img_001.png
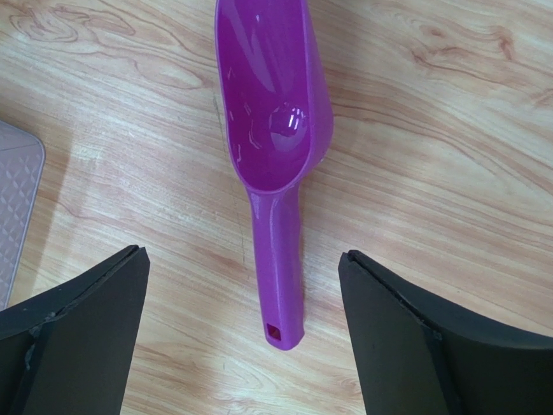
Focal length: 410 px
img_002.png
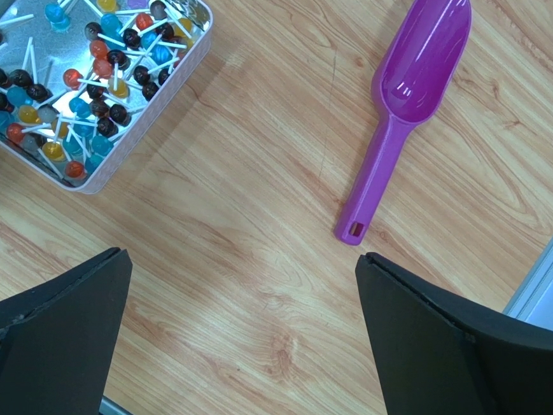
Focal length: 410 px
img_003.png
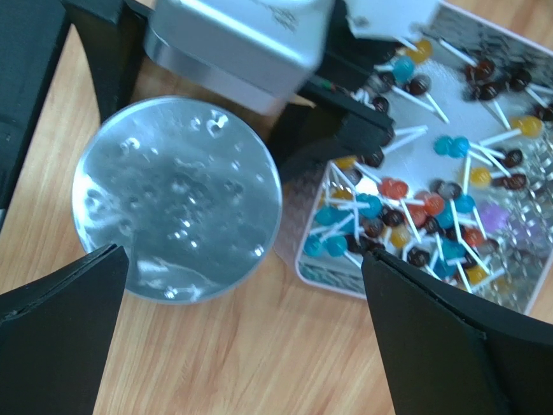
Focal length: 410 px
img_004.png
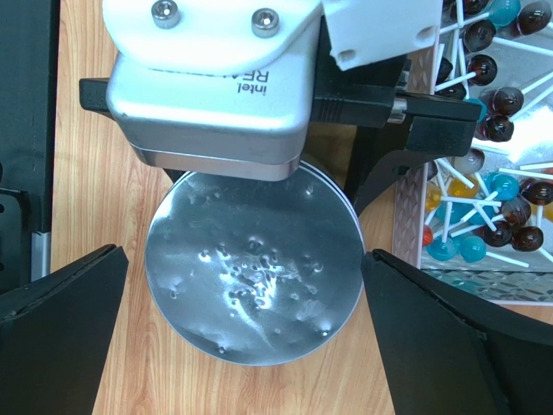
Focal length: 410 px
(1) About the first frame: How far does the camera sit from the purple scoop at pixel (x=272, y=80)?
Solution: 20.3 cm
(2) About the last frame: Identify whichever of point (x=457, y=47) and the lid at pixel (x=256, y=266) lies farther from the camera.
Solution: Point (x=457, y=47)
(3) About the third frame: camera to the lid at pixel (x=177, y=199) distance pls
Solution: 16.3 cm
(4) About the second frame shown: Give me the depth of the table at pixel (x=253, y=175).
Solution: 36.0 cm
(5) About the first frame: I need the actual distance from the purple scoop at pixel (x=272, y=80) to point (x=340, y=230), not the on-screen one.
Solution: 10.9 cm
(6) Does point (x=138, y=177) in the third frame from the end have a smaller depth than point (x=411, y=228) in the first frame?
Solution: No
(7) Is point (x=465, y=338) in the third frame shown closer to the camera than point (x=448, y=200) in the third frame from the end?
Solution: Yes
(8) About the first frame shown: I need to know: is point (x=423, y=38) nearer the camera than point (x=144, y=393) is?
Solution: Yes
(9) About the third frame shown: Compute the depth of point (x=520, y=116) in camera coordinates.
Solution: 30.3 cm
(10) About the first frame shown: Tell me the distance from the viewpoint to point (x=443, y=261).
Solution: 26.7 cm
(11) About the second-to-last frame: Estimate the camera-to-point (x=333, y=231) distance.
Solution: 28.0 cm
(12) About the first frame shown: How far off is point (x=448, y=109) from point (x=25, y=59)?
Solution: 26.4 cm
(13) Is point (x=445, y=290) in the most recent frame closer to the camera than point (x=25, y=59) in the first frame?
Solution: Yes
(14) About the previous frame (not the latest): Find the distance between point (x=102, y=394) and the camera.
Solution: 27.3 cm
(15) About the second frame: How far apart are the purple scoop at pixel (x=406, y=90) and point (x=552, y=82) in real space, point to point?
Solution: 17.5 cm
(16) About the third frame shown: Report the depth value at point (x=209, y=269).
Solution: 16.9 cm
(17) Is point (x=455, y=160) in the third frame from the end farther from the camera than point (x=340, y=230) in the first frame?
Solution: Yes
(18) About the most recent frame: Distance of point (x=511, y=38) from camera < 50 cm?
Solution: Yes
